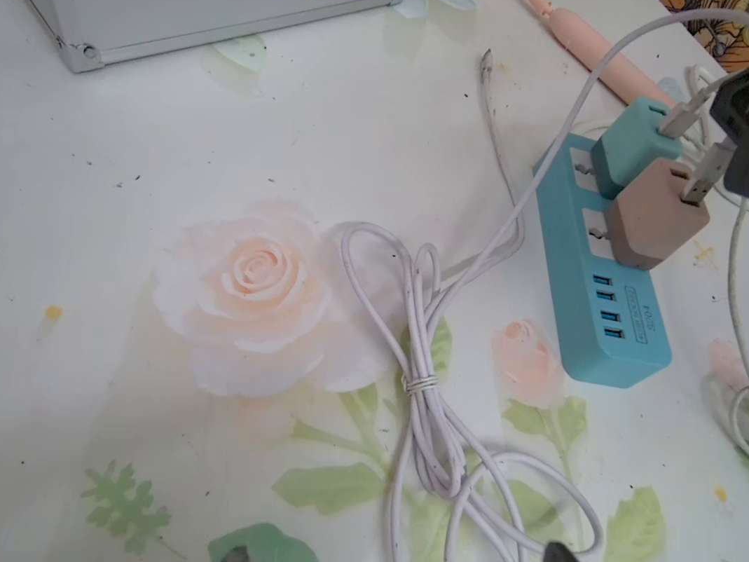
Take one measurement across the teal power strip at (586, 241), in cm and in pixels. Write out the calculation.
Real size ≈ 15.3 cm
Opposite edges: (562, 146), (624, 387)
Size in the image = √((624 - 562)² + (387 - 146)²) = 249 px
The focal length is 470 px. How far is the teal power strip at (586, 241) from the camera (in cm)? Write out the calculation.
Depth = focal length · real size / size in the image = 470 · 15.3 / 249 = 28.9 cm
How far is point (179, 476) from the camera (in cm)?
19.1
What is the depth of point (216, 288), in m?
0.231
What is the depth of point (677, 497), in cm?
25.9
